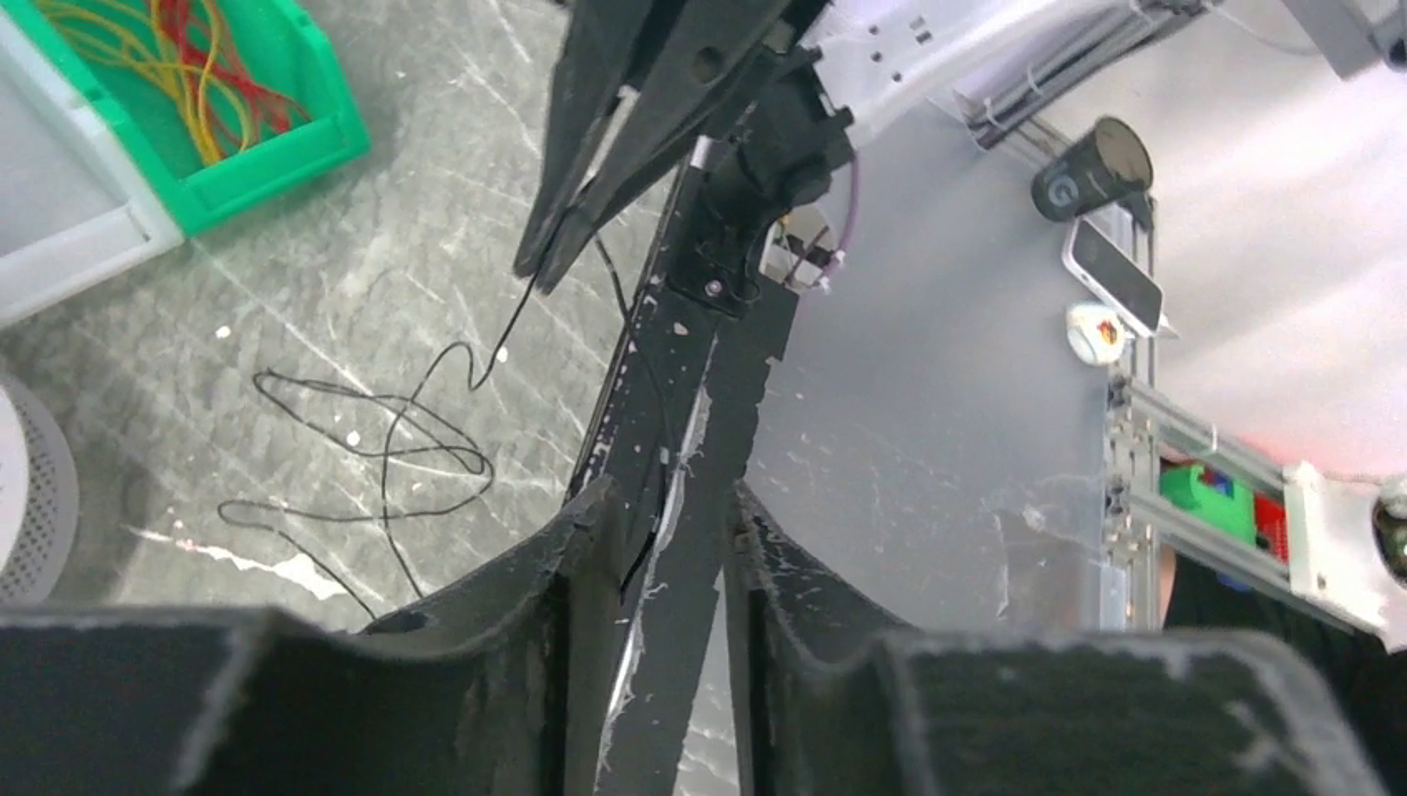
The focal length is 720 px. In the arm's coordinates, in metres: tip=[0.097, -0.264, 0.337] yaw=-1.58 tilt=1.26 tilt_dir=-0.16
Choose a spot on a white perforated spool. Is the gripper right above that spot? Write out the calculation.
White perforated spool: pixel (42, 548)
Where the gripper would land: (460, 593)
Offset right in the image ≈ -0.204 m
Offset up in the image ≈ 0.013 m
Image right, in the arm's axes = (cos(yaw), sin(yaw)) = (cos(-1.58), sin(-1.58)) = (-0.009, -1.000)
Image up, in the arm's axes = (-sin(yaw), cos(yaw)) = (1.000, -0.009)
Move = offset right × image right + offset up × image up = -0.204 × (-0.009, -1.000) + 0.013 × (1.000, -0.009) = (0.015, 0.204) m
Goal = tip + move = (0.097, -0.264) + (0.015, 0.204) = (0.112, -0.060) m
Length of the move = √(0.015² + 0.204²) = 0.205 m
Lined up (within 0.02 m)? 0.205 ≥ 0.02, so no
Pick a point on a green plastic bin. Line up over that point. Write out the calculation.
Green plastic bin: pixel (291, 58)
Where the gripper would land: (460, 593)
Offset right in the image ≈ -0.143 m
Offset up in the image ≈ 0.305 m
Image right, in the arm's axes = (cos(yaw), sin(yaw)) = (cos(-1.58), sin(-1.58)) = (-0.009, -1.000)
Image up, in the arm's axes = (-sin(yaw), cos(yaw)) = (1.000, -0.009)
Move = offset right × image right + offset up × image up = -0.143 × (-0.009, -1.000) + 0.305 × (1.000, -0.009) = (0.306, 0.140) m
Goal = tip + move = (0.097, -0.264) + (0.306, 0.140) = (0.403, -0.124) m
Length of the move = √(0.306² + 0.140²) = 0.337 m
Lined up before moving (within 0.02 m)? 0.337 ≥ 0.02, so no
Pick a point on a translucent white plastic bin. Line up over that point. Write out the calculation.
Translucent white plastic bin: pixel (85, 223)
Where the gripper would land: (460, 593)
Offset right in the image ≈ -0.212 m
Offset up in the image ≈ 0.171 m
Image right, in the arm's axes = (cos(yaw), sin(yaw)) = (cos(-1.58), sin(-1.58)) = (-0.009, -1.000)
Image up, in the arm's axes = (-sin(yaw), cos(yaw)) = (1.000, -0.009)
Move = offset right × image right + offset up × image up = -0.212 × (-0.009, -1.000) + 0.171 × (1.000, -0.009) = (0.173, 0.210) m
Goal = tip + move = (0.097, -0.264) + (0.173, 0.210) = (0.270, -0.054) m
Length of the move = √(0.173² + 0.210²) = 0.272 m
Lined up before moving (within 0.02 m)? 0.272 ≥ 0.02, so no
